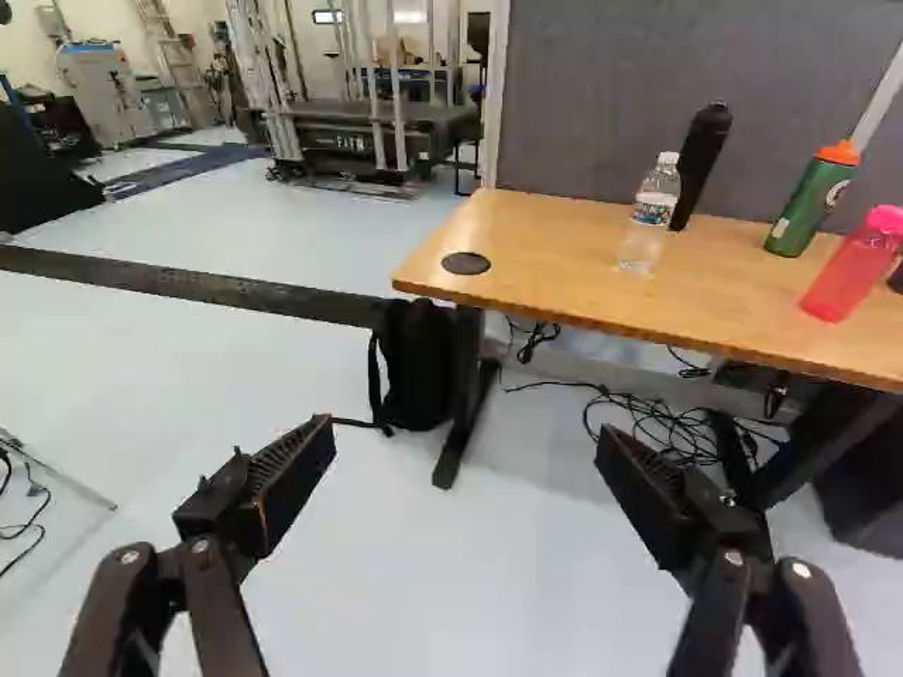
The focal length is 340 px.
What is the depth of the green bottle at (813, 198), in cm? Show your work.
Real size ≈ 7.2 cm
Edges: (796, 188), (830, 209)
Size in pixels = √((830 − 796)² + (209 − 188)²) = 40 px
Distance from the camera = focal length × real size ÷ size in pixels = 340 × 7.2 ÷ 40 = 61.2 cm
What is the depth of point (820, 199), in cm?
62.3
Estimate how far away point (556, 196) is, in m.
1.000
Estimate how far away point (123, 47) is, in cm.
396.7
